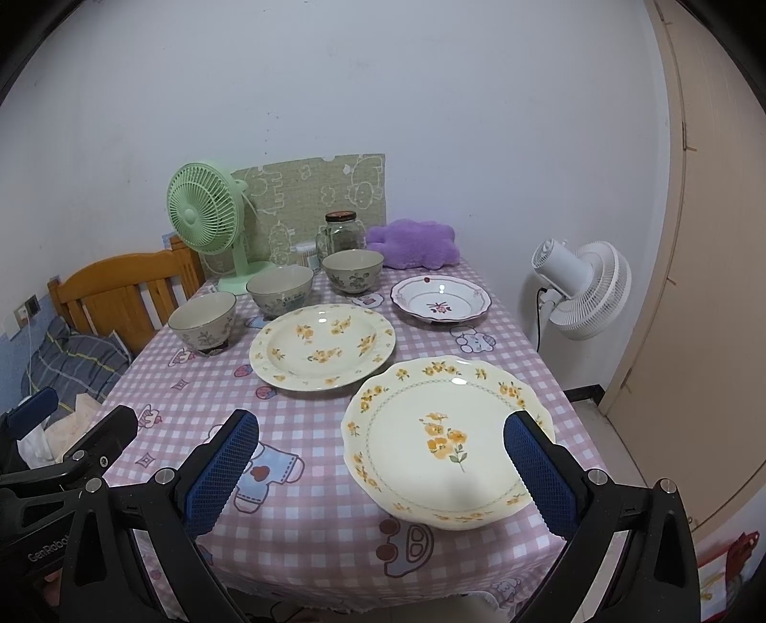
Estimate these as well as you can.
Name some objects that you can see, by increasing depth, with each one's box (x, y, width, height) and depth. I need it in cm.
- yellow floral plate: [341, 357, 214, 173]; 29.0 cm
- yellow floral plate: [249, 304, 147, 88]; 43.5 cm
- ceramic bowl: [168, 291, 69, 63]; 45.7 cm
- green electric fan: [167, 162, 107, 133]; 46.7 cm
- ceramic bowl: [322, 249, 62, 44]; 52.2 cm
- ceramic bowl: [246, 265, 68, 51]; 54.4 cm
- white plate with red rim: [391, 275, 100, 48]; 54.9 cm
- white electric fan: [532, 239, 99, 106]; 59.6 cm
- glass jar: [316, 210, 49, 53]; 64.0 cm
- purple plush cushion: [366, 219, 94, 51]; 67.2 cm

